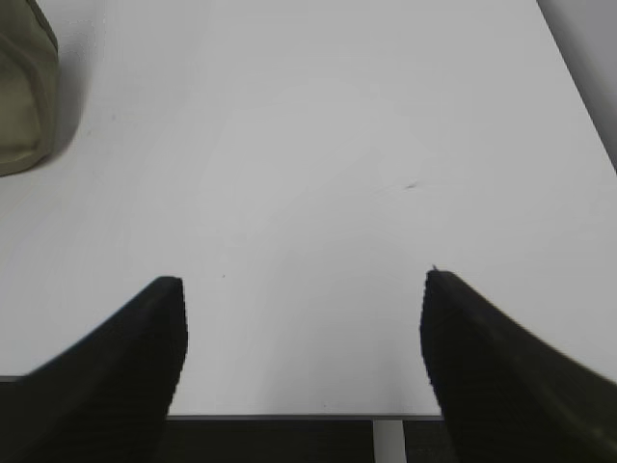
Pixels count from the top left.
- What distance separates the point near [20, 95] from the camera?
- About 291 millimeters from the camera.
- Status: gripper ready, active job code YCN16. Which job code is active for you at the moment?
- The active job code is YCN16.
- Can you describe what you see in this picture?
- I see a mostly bare white table with an olive-brown item partly in view at the upper left, and the dark fingers of my gripper at the bottom.
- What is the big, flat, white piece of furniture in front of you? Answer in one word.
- Table
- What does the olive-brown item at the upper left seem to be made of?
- Fabric, by the look of it.
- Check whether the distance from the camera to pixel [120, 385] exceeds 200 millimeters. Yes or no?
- No.
